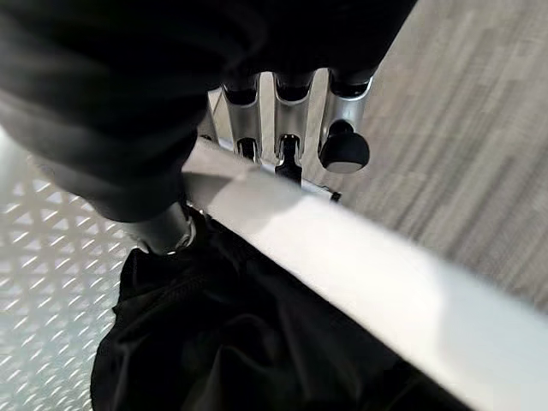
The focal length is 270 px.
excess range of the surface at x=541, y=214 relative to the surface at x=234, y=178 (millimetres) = 536
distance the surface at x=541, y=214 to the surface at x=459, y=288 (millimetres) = 835
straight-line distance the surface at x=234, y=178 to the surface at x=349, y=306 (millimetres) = 54
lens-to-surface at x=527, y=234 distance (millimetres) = 641
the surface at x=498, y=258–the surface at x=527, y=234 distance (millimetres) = 82
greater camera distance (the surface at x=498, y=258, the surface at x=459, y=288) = surface at x=498, y=258
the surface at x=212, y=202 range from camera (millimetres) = 94
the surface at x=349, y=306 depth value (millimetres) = 70
